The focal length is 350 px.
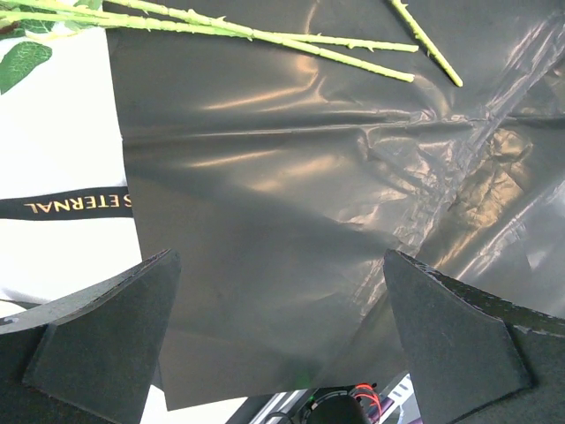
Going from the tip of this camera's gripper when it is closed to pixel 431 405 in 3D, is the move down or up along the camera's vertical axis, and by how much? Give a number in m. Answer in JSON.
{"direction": "down", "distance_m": 0.039}

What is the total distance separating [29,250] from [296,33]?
254 mm

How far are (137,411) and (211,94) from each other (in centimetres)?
20.7

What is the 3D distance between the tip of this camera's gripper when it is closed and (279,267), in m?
0.161

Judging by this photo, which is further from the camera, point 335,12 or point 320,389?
point 320,389

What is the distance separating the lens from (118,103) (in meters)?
0.238

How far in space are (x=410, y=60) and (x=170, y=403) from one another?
372mm

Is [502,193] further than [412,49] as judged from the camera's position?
Yes

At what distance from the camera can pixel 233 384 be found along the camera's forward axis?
0.335 meters

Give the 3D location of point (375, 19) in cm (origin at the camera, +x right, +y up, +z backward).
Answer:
(7.1, 15.3, -26.5)

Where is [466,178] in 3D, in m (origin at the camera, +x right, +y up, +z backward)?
(0.175, 0.037, -0.331)

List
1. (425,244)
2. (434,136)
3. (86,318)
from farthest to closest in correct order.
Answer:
(425,244) → (434,136) → (86,318)

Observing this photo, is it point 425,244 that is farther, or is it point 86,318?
point 425,244

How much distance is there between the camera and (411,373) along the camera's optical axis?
118mm

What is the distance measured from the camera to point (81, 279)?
27.0cm

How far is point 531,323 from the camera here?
2.76 inches

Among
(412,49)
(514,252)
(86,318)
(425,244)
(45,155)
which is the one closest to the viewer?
(86,318)

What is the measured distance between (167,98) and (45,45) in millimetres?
79

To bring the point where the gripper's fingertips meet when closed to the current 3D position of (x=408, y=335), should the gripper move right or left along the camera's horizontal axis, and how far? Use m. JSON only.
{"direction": "right", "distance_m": 0.045}

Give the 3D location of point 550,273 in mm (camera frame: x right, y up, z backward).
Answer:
(303, -63, -390)

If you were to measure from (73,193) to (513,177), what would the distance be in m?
0.393

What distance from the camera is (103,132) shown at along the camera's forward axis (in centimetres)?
24.3

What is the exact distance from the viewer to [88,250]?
0.264 meters

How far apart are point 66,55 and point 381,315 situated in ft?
1.120

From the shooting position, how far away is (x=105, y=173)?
25.1cm

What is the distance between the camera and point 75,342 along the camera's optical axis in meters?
0.076

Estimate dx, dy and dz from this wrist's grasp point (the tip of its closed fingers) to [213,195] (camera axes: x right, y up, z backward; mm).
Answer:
(-54, 34, -124)
